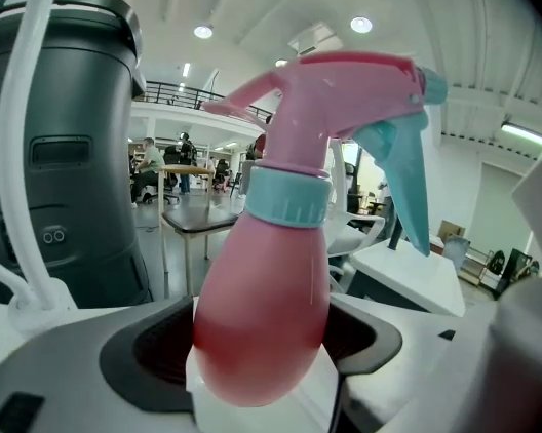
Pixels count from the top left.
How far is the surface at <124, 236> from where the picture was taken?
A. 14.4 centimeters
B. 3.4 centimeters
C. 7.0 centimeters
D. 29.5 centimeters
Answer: D. 29.5 centimeters
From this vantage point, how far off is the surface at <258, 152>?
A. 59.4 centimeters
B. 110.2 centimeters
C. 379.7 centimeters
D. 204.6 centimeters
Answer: D. 204.6 centimeters
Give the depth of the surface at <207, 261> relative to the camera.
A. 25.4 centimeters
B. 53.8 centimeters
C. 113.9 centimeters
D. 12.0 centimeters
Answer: C. 113.9 centimeters
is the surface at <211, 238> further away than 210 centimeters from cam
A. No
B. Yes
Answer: A. No
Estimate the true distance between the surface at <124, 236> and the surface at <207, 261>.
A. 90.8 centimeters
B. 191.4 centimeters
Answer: A. 90.8 centimeters
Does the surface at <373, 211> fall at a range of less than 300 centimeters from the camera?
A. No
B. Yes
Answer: B. Yes
